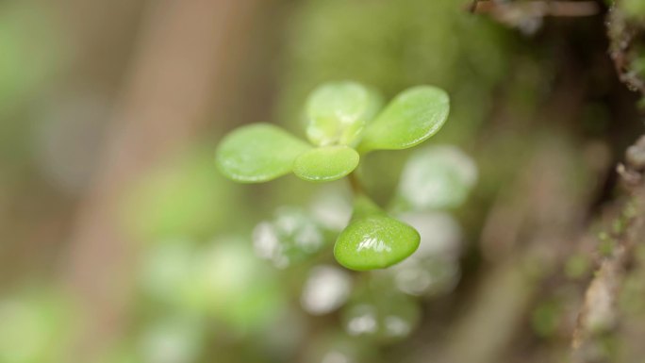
1. From this photo, how wide is the tiny sprout? Measure in mm.
Probably around 17 mm.
2. Where along the depth axis is the tiny sprout, counting from the camera? Measure in mm.
The depth is 73 mm.
3. From where this photo was taken, how far away is the green leaf at pixel [258, 153]? Measure in mm.
About 82 mm.
